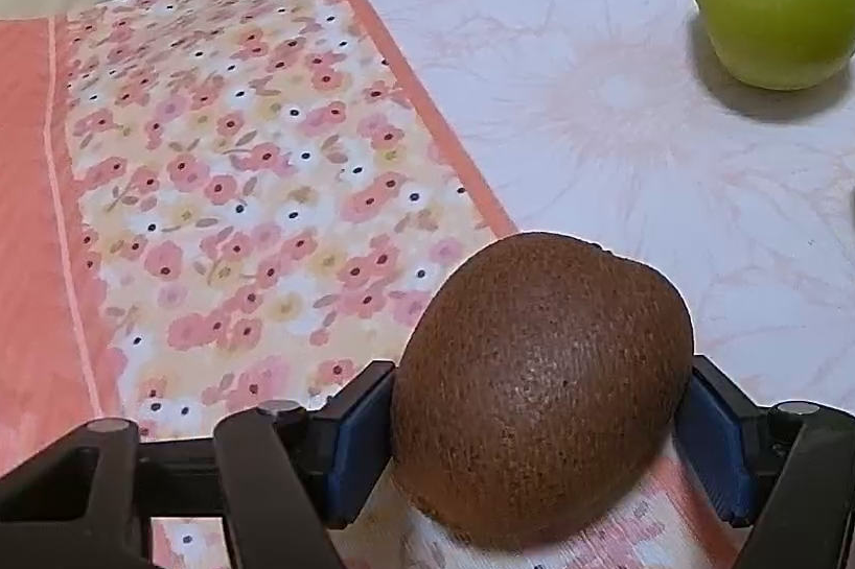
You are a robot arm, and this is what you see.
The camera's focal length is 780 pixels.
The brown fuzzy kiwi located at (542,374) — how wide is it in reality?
around 51 mm
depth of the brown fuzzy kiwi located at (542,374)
around 131 mm
